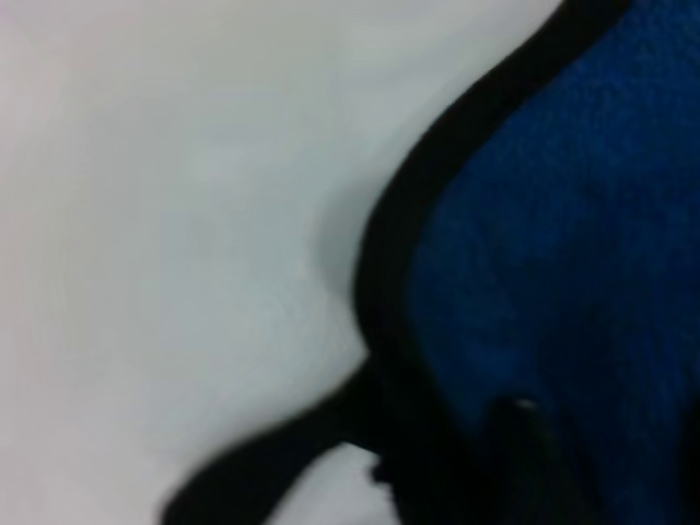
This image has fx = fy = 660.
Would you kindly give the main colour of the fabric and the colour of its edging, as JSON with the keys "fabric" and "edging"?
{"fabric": "blue", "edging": "black"}
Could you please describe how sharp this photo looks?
Blurry and soft
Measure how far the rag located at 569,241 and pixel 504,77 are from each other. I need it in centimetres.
3.3
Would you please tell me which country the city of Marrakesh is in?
Marrakesh is in Morocco.
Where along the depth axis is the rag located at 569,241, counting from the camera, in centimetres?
12.8
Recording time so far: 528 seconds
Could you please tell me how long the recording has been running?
528 seconds
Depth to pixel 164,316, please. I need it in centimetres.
12.3
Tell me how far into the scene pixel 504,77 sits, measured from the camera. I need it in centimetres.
12.3
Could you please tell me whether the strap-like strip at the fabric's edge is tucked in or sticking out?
The strip is sticking out from the edge of the fabric.
